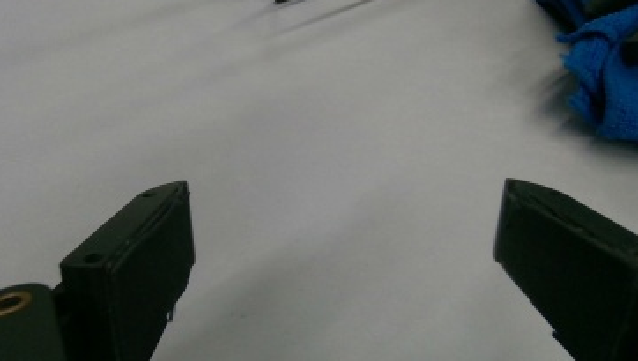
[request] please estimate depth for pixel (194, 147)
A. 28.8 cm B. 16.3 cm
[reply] B.
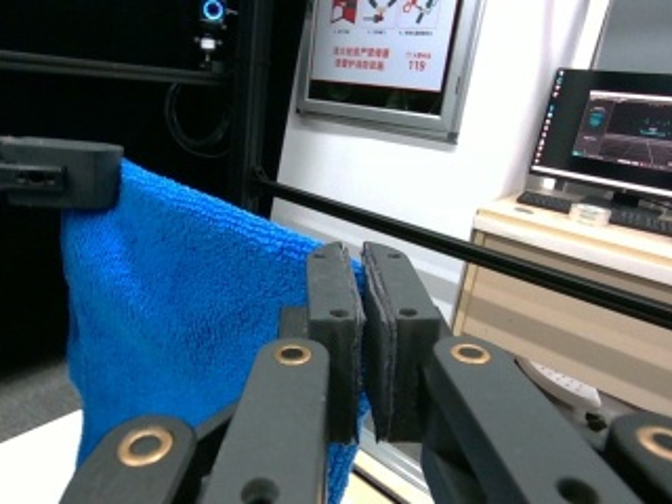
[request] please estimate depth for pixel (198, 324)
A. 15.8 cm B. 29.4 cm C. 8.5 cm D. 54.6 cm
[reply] A.
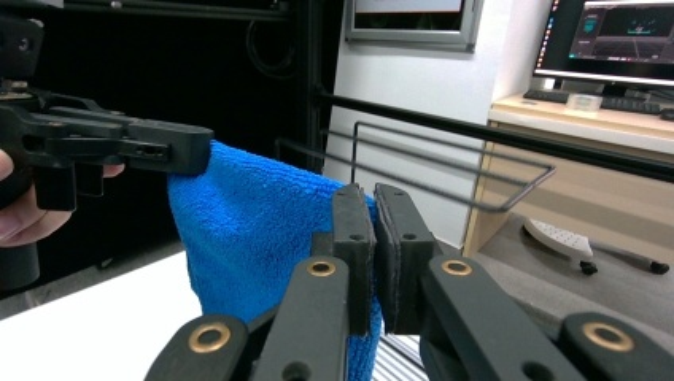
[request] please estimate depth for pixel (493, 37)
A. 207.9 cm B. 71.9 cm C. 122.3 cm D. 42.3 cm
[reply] C.
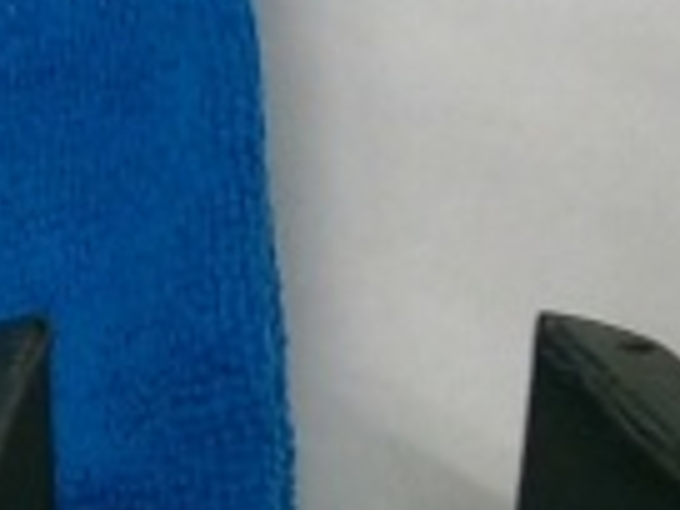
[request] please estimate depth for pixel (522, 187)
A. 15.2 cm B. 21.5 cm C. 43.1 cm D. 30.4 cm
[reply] A.
